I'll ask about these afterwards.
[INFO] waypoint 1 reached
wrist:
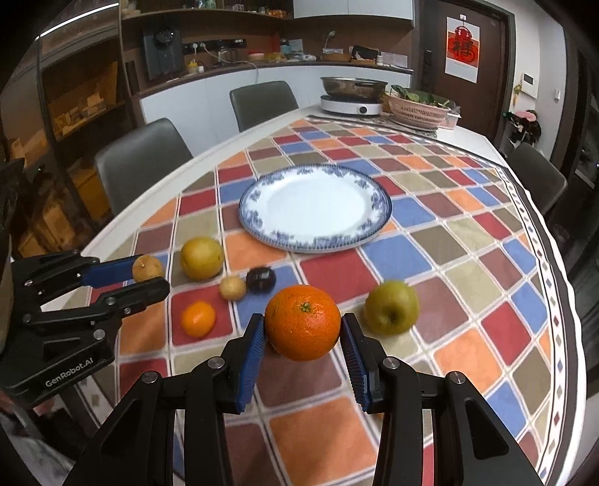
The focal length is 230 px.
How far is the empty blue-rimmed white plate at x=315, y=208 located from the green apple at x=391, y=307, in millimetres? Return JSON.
{"answer_mm": 197}
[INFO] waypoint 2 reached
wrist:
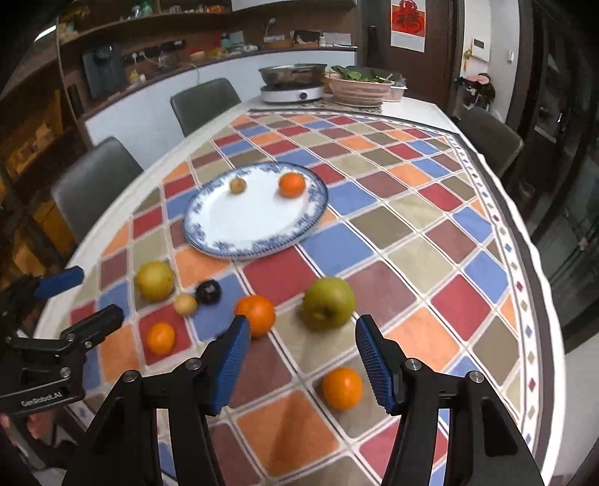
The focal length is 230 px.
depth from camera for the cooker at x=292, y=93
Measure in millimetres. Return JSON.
{"answer_mm": 660}
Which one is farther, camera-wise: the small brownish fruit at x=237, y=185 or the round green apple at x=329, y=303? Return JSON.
{"answer": "small brownish fruit"}
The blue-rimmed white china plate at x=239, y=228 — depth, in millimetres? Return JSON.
{"answer_mm": 305}
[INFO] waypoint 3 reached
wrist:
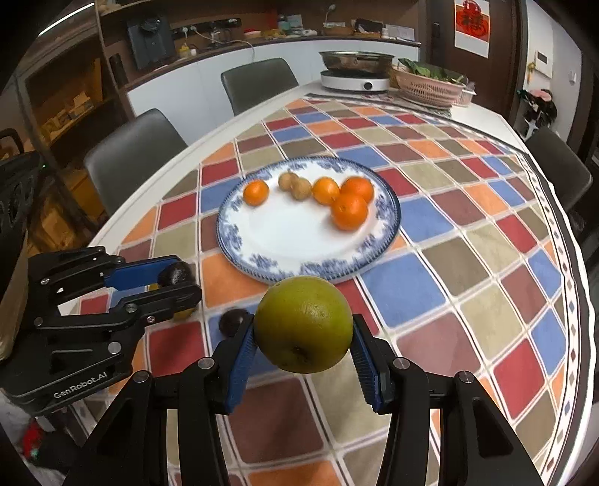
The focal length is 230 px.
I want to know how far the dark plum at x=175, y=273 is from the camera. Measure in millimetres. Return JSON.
{"answer_mm": 130}
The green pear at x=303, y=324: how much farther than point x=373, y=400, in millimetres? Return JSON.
{"answer_mm": 27}
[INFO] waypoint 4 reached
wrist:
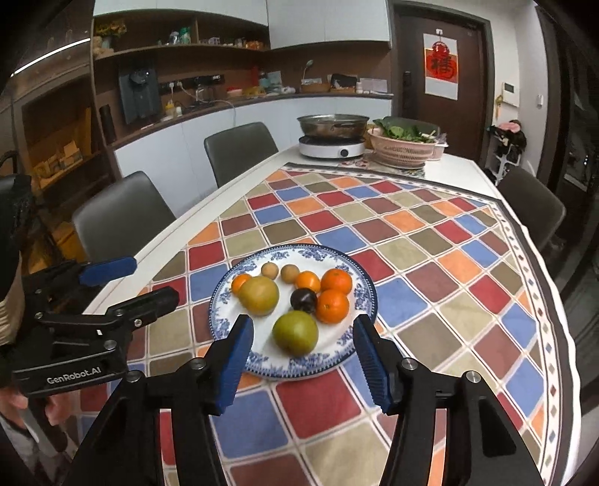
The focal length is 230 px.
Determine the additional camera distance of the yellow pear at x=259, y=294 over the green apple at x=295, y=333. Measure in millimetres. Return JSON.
{"answer_mm": 44}
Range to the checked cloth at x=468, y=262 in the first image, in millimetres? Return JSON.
{"answer_mm": 247}
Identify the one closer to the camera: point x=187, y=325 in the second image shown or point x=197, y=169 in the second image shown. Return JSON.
{"answer": "point x=187, y=325 in the second image shown"}
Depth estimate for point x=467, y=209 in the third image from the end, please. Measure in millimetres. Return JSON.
{"answer_mm": 318}
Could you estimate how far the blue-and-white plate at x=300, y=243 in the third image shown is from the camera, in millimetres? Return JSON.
{"answer_mm": 245}
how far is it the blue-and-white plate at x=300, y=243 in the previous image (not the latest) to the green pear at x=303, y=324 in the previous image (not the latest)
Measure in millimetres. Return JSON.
{"answer_mm": 159}
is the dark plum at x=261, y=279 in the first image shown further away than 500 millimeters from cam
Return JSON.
{"answer": false}
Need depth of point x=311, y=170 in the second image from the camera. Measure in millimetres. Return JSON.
{"answer_mm": 366}
